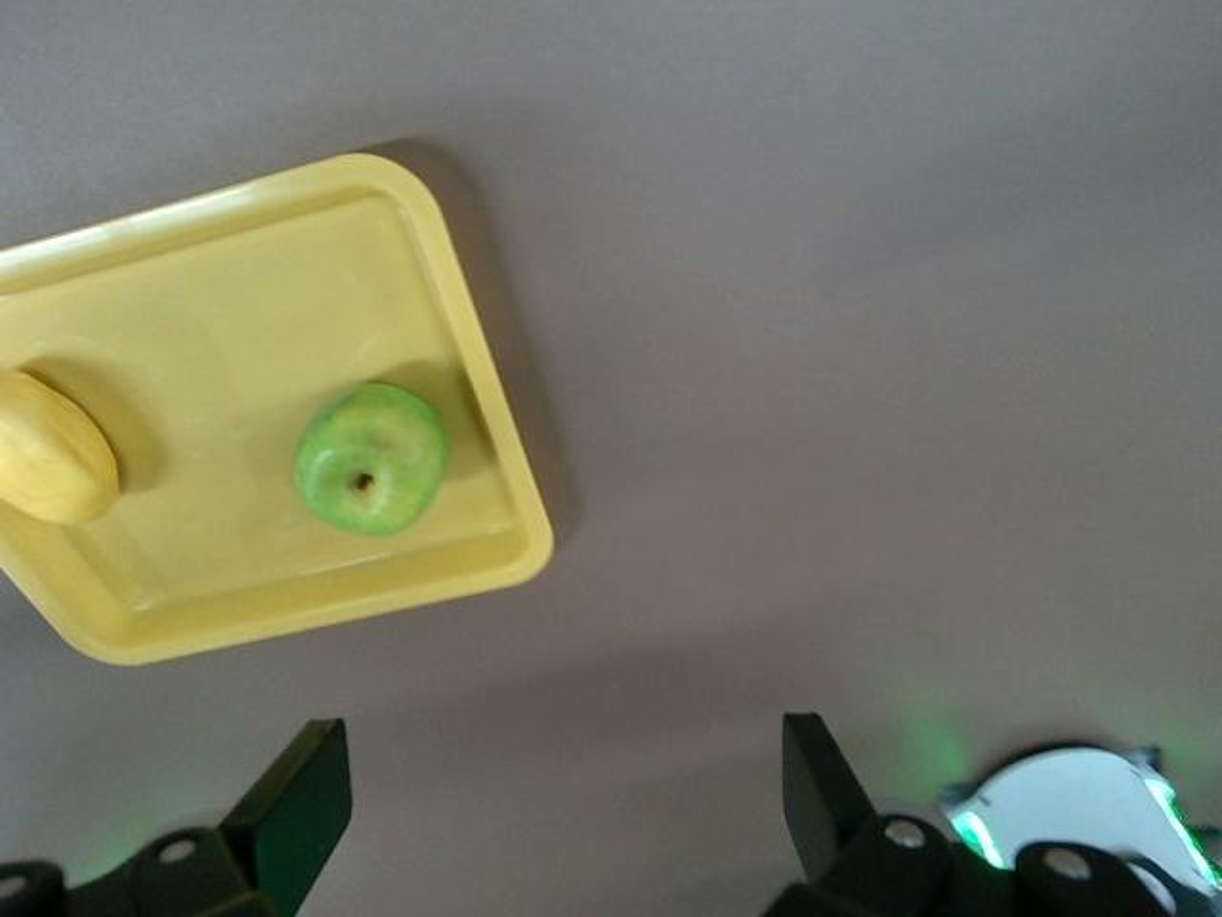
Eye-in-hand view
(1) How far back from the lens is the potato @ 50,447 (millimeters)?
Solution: 396 millimeters, roughly.
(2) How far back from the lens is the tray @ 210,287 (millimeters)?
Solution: 389 millimeters, roughly.
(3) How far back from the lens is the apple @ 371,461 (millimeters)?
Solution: 372 millimeters, roughly.
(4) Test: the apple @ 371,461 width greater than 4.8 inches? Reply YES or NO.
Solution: NO
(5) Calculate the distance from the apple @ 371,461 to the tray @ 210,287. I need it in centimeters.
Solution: My estimate is 13.1 centimeters.
